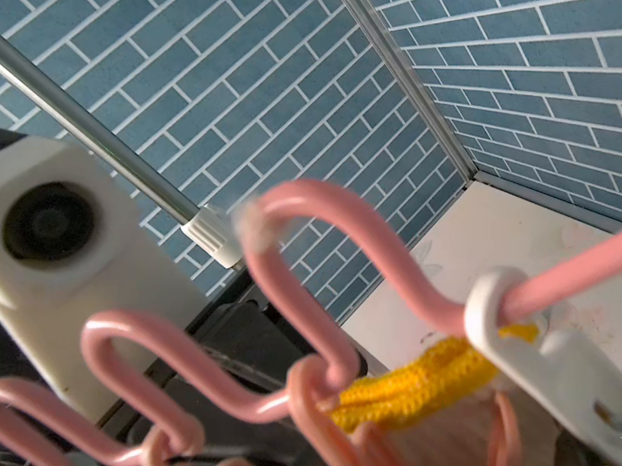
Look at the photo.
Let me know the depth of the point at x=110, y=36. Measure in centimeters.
The point at x=110, y=36 appears at a camera distance of 72.9cm.
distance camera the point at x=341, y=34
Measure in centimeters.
The point at x=341, y=34 appears at a camera distance of 78.9cm.
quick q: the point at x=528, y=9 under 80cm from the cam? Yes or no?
yes
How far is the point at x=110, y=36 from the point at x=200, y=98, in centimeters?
The estimated distance from the point at x=200, y=98 to the point at x=110, y=36 is 13.8cm.
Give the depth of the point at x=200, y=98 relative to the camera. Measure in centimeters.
The distance from the camera to the point at x=200, y=98 is 77.8cm.
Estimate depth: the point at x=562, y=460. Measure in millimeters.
From where the picture was taken, the point at x=562, y=460 is about 79mm away.
